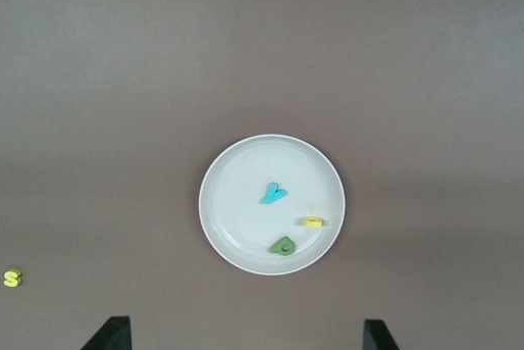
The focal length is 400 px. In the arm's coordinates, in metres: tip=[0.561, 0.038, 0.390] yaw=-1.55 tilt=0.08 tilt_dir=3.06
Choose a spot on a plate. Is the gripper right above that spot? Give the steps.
Plate: pixel (270, 182)
Going straight down, the gripper lands at: (268, 173)
Gap right in the picture ≈ 0.004 m
Gap up in the picture ≈ -0.013 m
Picture right, in the arm's axes = (cos(yaw), sin(yaw)) = (cos(-1.55), sin(-1.55)) = (0.021, -1.000)
Picture up, in the arm's axes = (-sin(yaw), cos(yaw)) = (1.000, 0.021)
Move = gap right × picture right + gap up × picture up = 0.004 × (0.021, -1.000) + (-0.013) × (1.000, 0.021) = (-0.013, -0.004) m
Target = tip + move = (0.561, 0.038) + (-0.013, -0.004) = (0.548, 0.034) m
Distance to move = √((-0.013)² + (-0.004)²) = 0.014 m
Lined up (within 0.02 m)? 0.014 < 0.02, so yes
